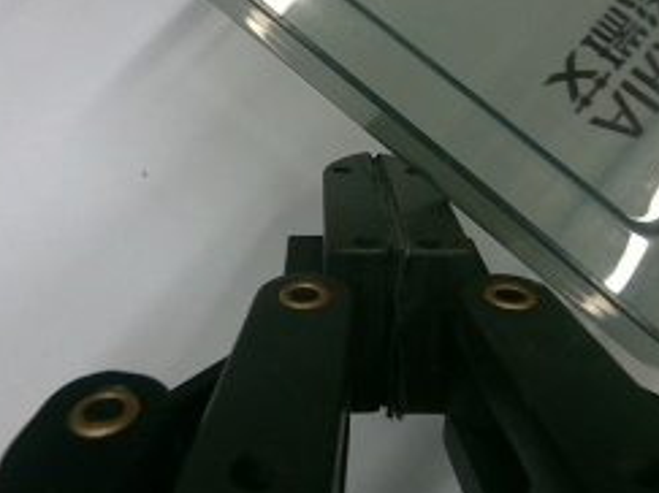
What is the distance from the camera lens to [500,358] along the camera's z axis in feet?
0.219

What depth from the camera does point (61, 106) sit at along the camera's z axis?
0.128m

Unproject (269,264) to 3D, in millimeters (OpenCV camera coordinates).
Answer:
(-11, 3, 111)

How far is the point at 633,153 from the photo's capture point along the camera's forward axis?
0.332ft

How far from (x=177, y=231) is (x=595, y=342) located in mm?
78

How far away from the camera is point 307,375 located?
64mm

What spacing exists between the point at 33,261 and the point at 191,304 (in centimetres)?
3.5

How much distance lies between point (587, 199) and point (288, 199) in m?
0.054

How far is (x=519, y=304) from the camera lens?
0.256ft

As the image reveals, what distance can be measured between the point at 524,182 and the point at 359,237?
1.37 inches

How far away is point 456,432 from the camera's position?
0.082 meters

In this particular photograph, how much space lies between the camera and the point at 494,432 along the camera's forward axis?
7.5 cm

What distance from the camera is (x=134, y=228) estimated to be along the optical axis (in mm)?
117

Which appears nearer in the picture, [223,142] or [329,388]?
[329,388]

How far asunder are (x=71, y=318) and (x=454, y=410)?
74 mm

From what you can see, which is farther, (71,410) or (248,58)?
(248,58)

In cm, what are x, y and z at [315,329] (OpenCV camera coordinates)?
(-0.2, 1.0, 7.2)

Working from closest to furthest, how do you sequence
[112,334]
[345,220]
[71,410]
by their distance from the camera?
[71,410], [345,220], [112,334]

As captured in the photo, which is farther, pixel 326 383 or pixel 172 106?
pixel 172 106

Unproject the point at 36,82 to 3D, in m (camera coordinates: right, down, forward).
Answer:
(-0.066, -0.037, 0.130)

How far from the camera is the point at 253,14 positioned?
12.4 cm

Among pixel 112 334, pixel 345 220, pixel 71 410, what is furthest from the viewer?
pixel 112 334
